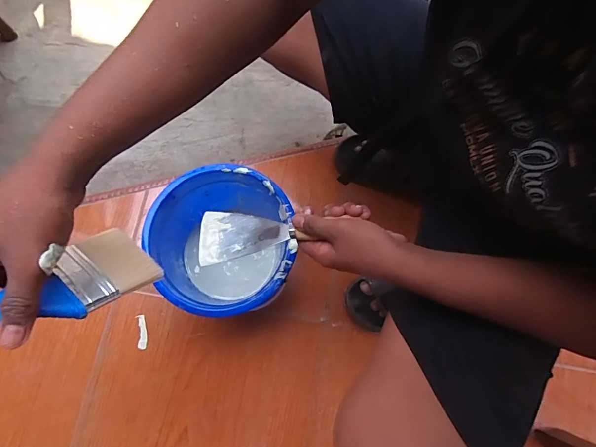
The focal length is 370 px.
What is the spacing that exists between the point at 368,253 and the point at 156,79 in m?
0.24

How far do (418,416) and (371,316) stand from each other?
0.36 metres

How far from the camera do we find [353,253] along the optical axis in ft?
1.23

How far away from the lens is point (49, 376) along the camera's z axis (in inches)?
26.22

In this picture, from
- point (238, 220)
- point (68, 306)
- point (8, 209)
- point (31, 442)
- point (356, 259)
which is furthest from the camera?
point (31, 442)

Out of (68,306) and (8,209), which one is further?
(68,306)

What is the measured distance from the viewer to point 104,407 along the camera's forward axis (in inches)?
25.66

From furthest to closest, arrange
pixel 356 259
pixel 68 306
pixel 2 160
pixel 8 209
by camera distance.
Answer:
pixel 2 160 → pixel 356 259 → pixel 68 306 → pixel 8 209

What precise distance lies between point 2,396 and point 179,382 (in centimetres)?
30.6

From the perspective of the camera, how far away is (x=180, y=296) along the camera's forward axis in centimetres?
52.7

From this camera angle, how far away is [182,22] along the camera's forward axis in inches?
10.63

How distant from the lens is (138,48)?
269 millimetres

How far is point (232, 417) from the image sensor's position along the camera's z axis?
0.67m

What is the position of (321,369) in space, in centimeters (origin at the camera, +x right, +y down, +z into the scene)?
(4.6, 28.2, 70.8)

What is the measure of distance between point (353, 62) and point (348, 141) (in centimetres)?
30.0

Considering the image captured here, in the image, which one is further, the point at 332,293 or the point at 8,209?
the point at 332,293

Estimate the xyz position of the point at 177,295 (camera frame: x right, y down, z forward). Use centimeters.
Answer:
(-17.3, 10.4, 52.7)

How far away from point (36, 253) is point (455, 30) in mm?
345

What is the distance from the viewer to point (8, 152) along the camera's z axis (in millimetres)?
827

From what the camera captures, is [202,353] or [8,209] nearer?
[8,209]

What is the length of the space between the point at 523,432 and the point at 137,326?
0.62 metres

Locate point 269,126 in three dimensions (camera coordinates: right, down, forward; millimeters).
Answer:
(-70, -237, 892)

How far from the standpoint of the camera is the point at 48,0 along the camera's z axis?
0.93 meters
